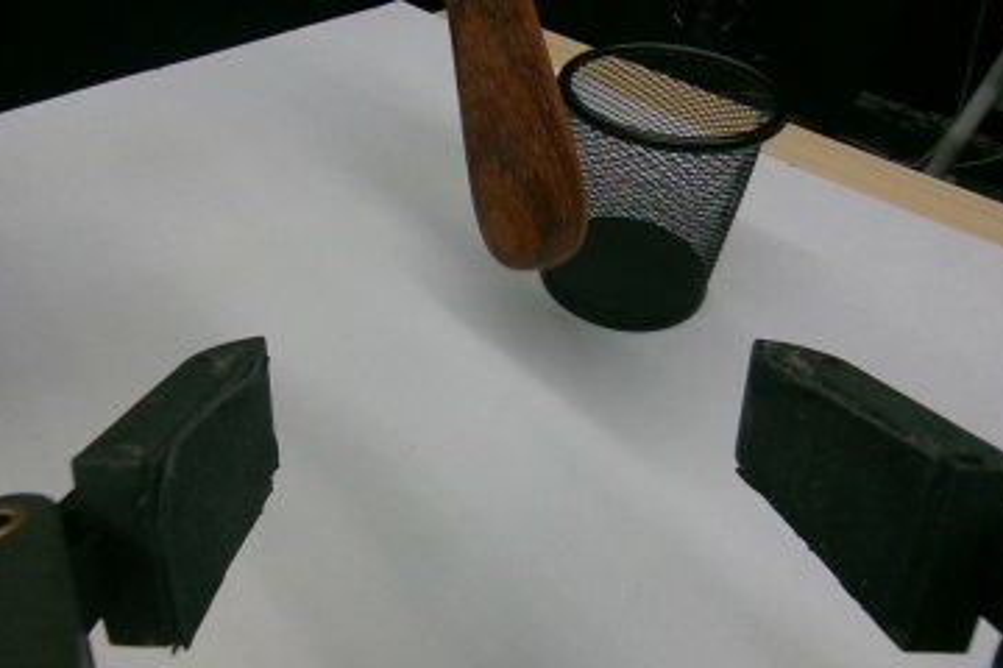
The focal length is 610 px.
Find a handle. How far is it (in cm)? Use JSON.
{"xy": [516, 134], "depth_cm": 16.2}
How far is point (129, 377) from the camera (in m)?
0.260
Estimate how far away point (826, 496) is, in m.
0.077
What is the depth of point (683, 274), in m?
0.264
